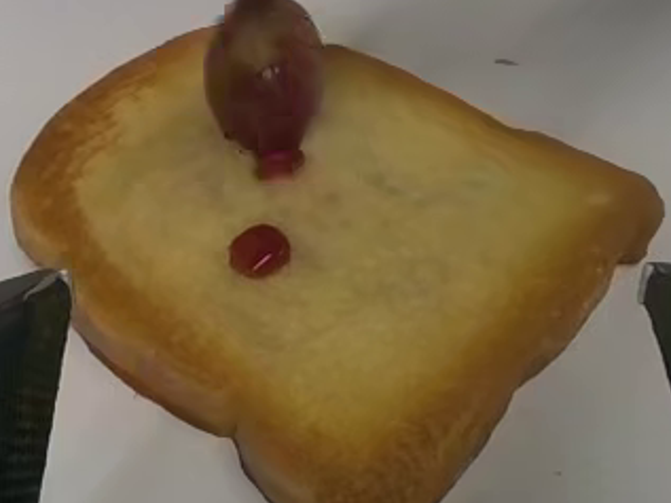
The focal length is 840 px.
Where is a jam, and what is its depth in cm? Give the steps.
Pixel: (261, 250)
Endpoints: (230, 265), (287, 237)
Apparent size = √((287 − 230)² + (265 − 237)²) = 64 px
Physical size ≈ 1.4 cm
Depth = focal length × physical size / apparent size = 840 × 1.4 / 64 = 18.4 cm
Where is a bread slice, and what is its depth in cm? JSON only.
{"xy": [458, 239], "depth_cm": 18.7}
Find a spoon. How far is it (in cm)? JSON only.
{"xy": [261, 68], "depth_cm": 18.0}
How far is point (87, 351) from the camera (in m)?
0.201
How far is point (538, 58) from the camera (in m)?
0.261
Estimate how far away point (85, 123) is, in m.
0.222
